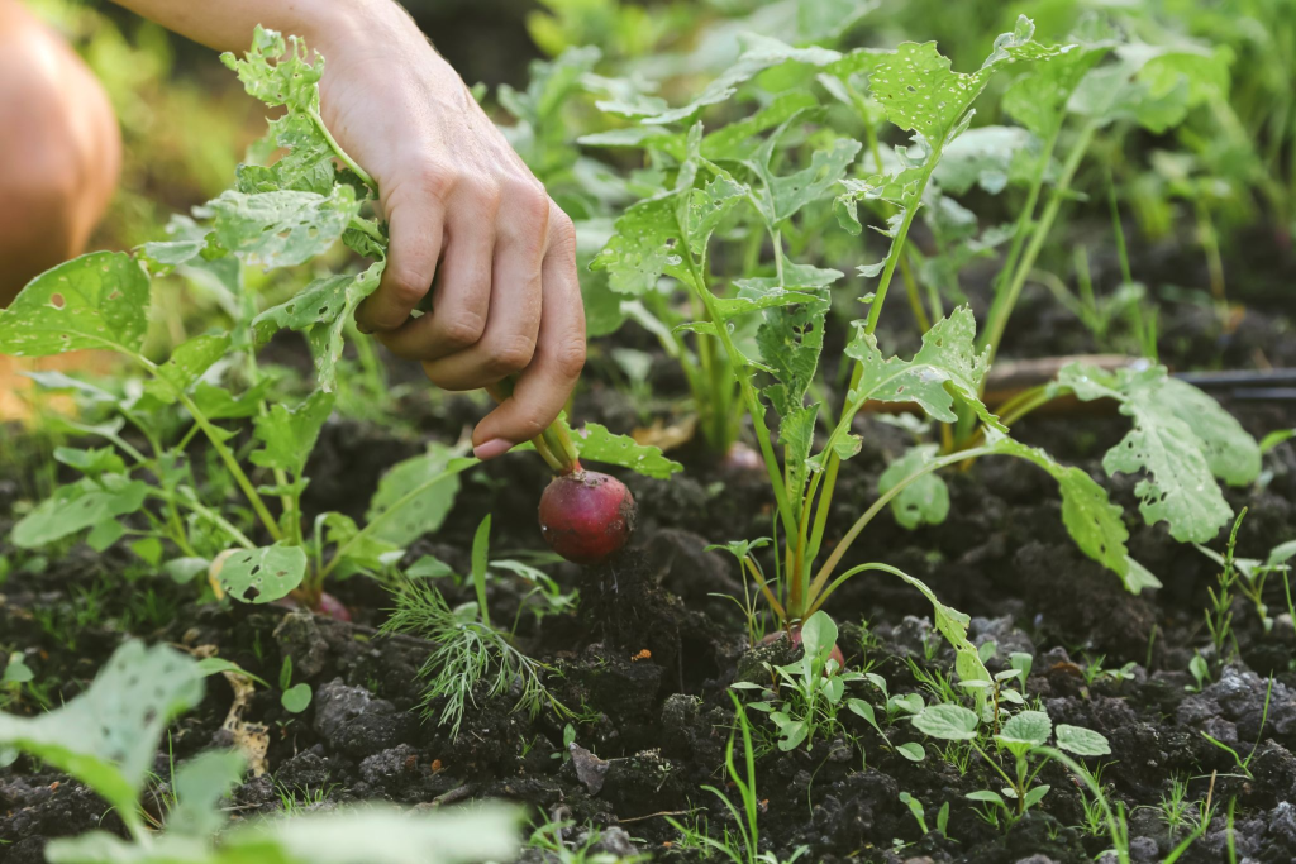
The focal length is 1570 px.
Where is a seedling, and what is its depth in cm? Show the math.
Location: (1015, 745)
Opposite edges: (914, 724), (1109, 753)
Span in pixels = sqrt((1109 - 914)**2 + (753 - 724)**2) = 197 px
Actual span ~ 6.0 cm
Depth = focal length * actual span / span in pixels = 1570 * 6.0 / 197 = 47.8 cm
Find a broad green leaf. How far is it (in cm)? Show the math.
Location: (744, 72)
Opposite edges: (641, 122), (834, 52)
Span in pixels = sqrt((834 - 641)**2 + (122 - 52)**2) = 205 px
Actual span ~ 7.9 cm
Depth = focal length * actual span / span in pixels = 1570 * 7.9 / 205 = 60.5 cm
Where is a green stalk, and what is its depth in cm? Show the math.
Location: (748, 397)
Opposite edges: (691, 253), (795, 535)
Span in pixels = sqrt((795 - 691)**2 + (535 - 253)**2) = 301 px
Actual span ~ 10.2 cm
Depth = focal length * actual span / span in pixels = 1570 * 10.2 / 301 = 53.2 cm
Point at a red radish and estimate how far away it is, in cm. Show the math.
Location: (586, 516)
Opposite edges: (541, 509), (634, 521)
Span in pixels = sqrt((634 - 541)**2 + (521 - 509)**2) = 94 px
Actual span ~ 3.2 cm
Depth = focal length * actual span / span in pixels = 1570 * 3.2 / 94 = 53.4 cm
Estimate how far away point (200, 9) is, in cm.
56.3
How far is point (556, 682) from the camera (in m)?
0.532
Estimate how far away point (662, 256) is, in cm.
50.5
